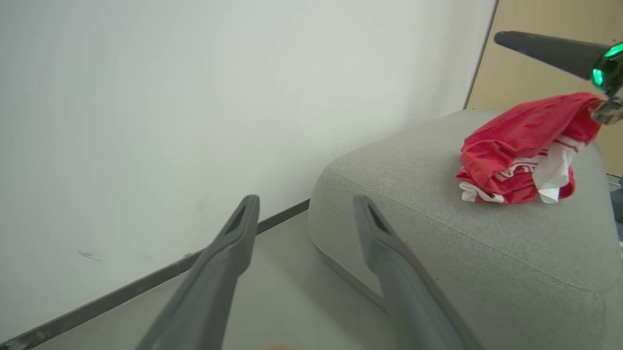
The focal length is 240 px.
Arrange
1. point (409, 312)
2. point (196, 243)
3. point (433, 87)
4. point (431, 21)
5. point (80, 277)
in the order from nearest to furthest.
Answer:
point (409, 312) < point (80, 277) < point (196, 243) < point (431, 21) < point (433, 87)

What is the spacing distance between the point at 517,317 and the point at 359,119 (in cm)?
85.9

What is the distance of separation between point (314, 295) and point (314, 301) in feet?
0.07

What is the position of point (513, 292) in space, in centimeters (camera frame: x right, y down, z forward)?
(30.8, 16.4, 34.6)

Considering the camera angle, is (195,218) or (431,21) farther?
(431,21)

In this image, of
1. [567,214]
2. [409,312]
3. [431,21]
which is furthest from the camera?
[431,21]

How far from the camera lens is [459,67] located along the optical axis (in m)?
1.48

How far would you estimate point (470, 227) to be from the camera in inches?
15.78

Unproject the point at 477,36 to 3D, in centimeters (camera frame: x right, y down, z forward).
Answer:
(106.3, -96.3, 145.7)

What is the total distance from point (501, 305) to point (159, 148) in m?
0.76

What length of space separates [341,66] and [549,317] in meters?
0.85

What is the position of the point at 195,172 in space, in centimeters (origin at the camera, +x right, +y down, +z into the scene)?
(-32.6, -3.6, 65.9)

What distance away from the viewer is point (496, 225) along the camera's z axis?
1.282 ft

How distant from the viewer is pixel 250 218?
0.09 meters

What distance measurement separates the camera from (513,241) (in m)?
0.37

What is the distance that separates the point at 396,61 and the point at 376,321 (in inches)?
40.71

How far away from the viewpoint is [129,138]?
0.53m

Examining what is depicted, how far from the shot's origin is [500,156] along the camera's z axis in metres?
0.40

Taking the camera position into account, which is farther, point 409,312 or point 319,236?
point 319,236

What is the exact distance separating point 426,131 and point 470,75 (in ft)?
4.31

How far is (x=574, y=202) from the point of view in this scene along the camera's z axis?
42.6 centimetres

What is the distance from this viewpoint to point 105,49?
1.446 feet

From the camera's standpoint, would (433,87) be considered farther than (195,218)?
Yes
